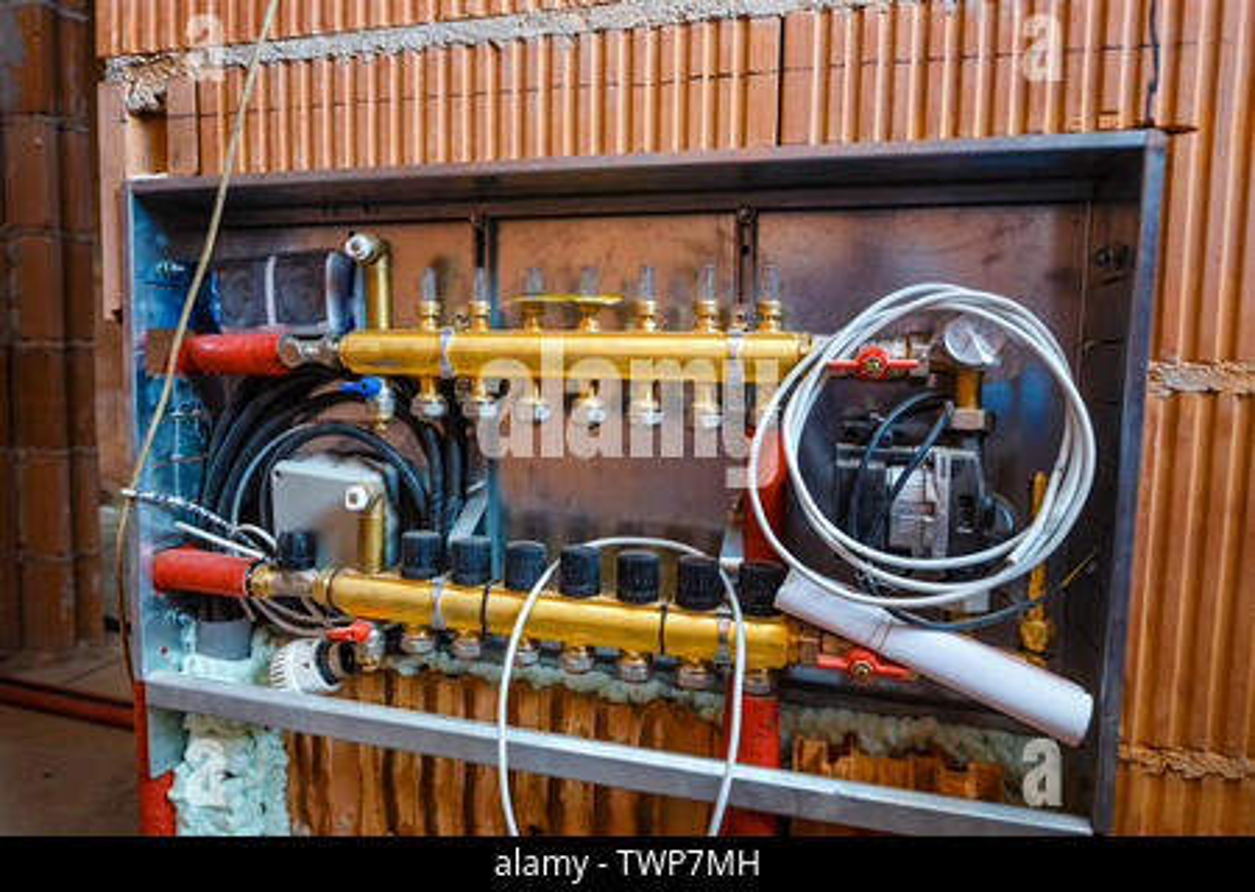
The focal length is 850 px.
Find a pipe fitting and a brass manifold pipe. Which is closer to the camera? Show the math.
Pipe fitting: pixel (375, 277), depth: about 85.7 cm
Brass manifold pipe: pixel (545, 614), depth: about 74.3 cm
Comparison: 74.3 < 85.7
Closer to the camera: brass manifold pipe
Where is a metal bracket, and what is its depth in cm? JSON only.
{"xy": [614, 765], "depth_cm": 70.8}
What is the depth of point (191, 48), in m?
0.924
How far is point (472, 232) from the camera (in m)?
0.853
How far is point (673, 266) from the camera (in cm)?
80.8
